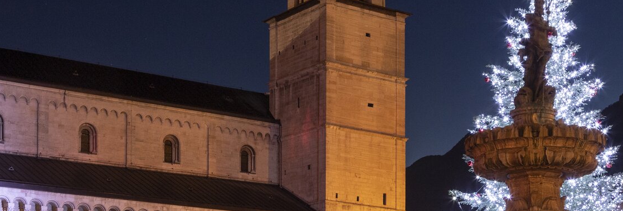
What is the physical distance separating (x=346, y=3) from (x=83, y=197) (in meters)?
15.1

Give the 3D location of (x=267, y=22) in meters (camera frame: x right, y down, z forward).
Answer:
(-2.04, -3.85, 57.54)

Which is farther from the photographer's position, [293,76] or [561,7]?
[293,76]

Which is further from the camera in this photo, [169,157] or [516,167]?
[169,157]

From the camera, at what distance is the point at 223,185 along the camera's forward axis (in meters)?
53.3

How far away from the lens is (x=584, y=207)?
112ft

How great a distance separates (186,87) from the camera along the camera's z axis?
5625 centimetres

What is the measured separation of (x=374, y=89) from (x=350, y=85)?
1312 mm

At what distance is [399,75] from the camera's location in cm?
5576

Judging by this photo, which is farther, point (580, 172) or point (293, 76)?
point (293, 76)

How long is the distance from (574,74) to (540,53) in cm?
1216

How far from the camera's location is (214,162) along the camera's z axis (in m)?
54.5

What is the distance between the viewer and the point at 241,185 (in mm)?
53748

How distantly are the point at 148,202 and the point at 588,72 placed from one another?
65.6 ft

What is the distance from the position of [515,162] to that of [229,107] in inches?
1402

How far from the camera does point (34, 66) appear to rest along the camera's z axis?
5147 centimetres

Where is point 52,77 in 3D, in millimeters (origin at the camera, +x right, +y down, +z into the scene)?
(-10568, -1149, 51333)

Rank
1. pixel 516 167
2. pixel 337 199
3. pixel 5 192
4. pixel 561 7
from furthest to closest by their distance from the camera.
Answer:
pixel 337 199 > pixel 5 192 > pixel 561 7 > pixel 516 167

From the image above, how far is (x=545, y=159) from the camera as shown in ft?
68.7

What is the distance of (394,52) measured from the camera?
55842 millimetres

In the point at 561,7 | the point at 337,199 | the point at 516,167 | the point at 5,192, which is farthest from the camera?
the point at 337,199

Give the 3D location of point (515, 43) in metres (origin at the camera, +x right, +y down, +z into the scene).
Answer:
(5.59, -1.69, 33.88)

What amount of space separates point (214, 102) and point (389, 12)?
8823mm
